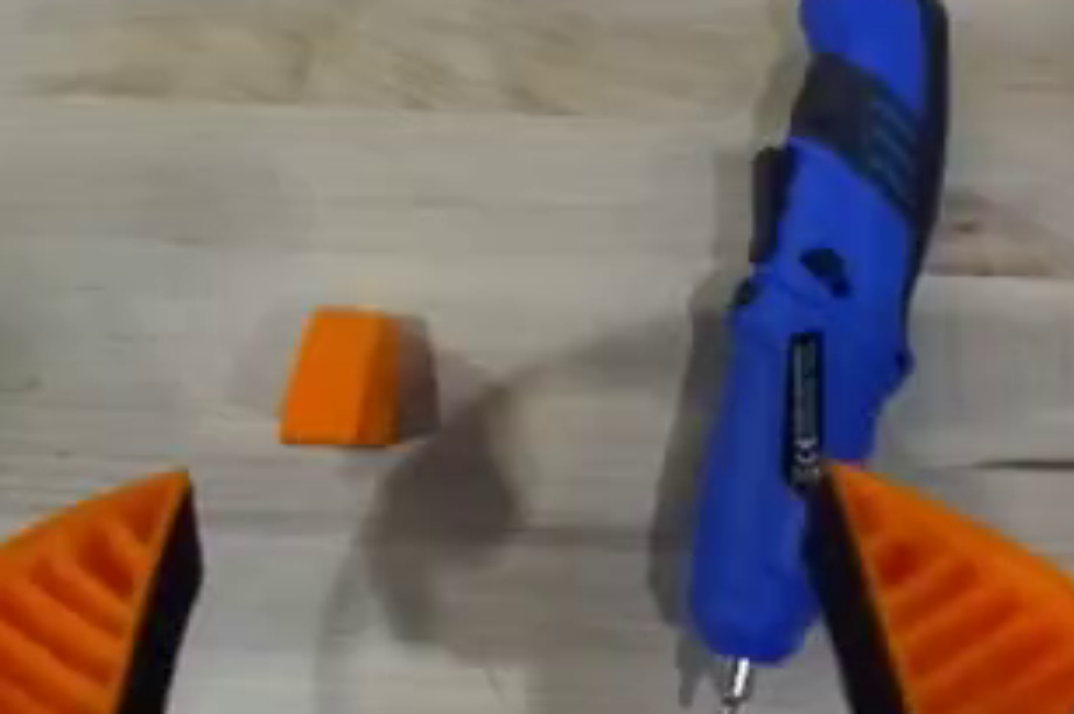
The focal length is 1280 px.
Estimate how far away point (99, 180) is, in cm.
41.4
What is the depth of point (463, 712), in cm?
40.9
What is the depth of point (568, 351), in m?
0.409
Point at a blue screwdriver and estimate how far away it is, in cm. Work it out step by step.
Pixel: (837, 323)
Endpoints: (730, 311), (909, 345)
Size in pixels = sqrt((909 - 730)^2 + (345 - 311)^2) = 182 px
Real size: about 5.3 cm
Distance from the camera = focal length * real size / size in pixels = 1280 * 5.3 / 182 = 37.3 cm
